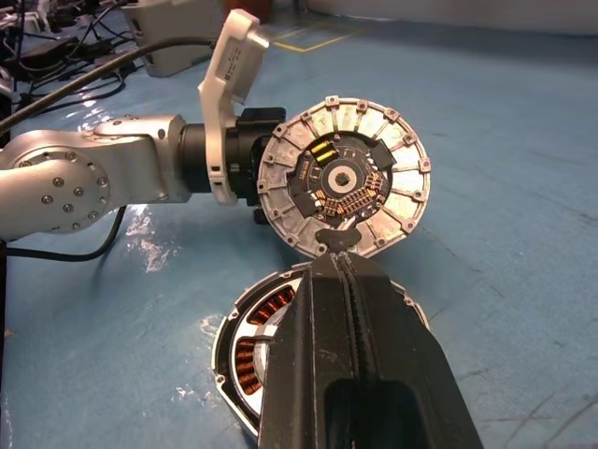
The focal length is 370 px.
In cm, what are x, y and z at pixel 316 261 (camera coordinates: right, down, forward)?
(0.6, 0.9, 9.1)

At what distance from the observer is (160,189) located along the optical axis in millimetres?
244

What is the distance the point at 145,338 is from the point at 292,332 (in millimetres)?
179

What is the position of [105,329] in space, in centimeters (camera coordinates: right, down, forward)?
(-11.8, 6.4, 22.9)

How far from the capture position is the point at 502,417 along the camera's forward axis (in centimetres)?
15.3

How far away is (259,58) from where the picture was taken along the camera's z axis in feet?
0.681

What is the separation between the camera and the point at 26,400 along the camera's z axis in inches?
7.83

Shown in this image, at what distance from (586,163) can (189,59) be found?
583 mm

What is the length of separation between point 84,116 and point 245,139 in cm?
44.9

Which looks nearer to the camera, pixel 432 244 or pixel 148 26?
pixel 432 244

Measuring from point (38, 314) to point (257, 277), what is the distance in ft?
0.501

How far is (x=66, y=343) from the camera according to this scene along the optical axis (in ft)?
0.738

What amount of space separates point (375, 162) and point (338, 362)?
0.474 feet

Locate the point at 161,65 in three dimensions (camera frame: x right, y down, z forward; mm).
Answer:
(-219, -265, 603)

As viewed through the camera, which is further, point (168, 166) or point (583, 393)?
point (168, 166)

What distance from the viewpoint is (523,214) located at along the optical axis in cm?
24.3

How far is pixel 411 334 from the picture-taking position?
0.068 m

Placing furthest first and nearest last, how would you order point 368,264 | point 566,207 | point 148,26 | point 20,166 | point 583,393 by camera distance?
point 148,26, point 566,207, point 20,166, point 583,393, point 368,264

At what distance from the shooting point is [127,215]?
1.051ft

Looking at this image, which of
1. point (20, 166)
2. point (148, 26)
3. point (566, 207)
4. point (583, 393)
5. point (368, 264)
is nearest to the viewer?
point (368, 264)

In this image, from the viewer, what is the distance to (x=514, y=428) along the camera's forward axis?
149 millimetres

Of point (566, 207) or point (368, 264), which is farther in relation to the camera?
point (566, 207)

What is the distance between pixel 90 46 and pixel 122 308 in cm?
67.0
